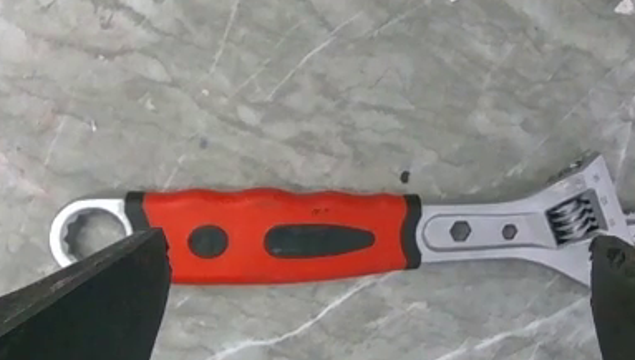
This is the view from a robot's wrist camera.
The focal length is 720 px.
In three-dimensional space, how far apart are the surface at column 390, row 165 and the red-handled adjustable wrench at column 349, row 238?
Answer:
Approximately 36 millimetres.
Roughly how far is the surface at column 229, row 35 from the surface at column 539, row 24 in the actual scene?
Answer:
Approximately 125 millimetres.
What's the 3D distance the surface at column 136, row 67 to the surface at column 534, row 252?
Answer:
Approximately 171 millimetres.
